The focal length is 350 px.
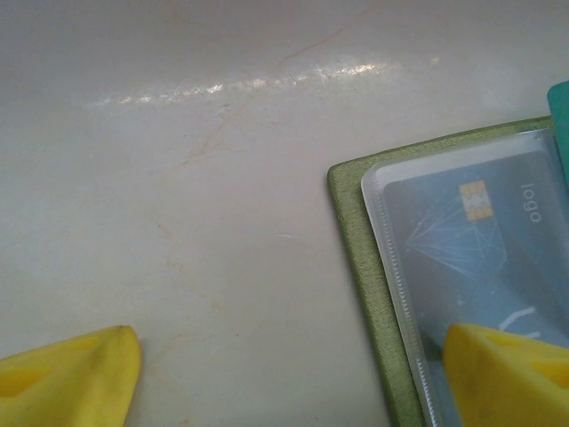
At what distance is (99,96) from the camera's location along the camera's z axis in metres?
0.107

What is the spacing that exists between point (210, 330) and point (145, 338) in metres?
0.018

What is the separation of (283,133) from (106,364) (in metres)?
0.079

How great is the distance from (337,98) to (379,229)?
0.045m

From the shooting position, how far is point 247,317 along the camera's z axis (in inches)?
4.00

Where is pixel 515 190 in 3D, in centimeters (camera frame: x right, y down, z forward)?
(6.9, -0.7, 10.4)

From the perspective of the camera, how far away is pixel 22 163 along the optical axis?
0.334ft

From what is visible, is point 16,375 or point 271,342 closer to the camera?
point 16,375

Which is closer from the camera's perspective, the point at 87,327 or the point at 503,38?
the point at 87,327

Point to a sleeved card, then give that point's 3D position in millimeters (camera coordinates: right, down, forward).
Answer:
(471,231), at (54, 5, 101)

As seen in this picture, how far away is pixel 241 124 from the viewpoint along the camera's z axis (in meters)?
0.110

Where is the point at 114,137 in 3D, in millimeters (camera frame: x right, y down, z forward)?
(-52, -23, 105)

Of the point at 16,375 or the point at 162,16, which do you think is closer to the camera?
the point at 16,375

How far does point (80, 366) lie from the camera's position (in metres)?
0.071

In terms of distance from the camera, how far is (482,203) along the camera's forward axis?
102 millimetres

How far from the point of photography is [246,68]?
0.369ft

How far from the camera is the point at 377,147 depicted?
0.370 ft

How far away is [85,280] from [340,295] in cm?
7.4
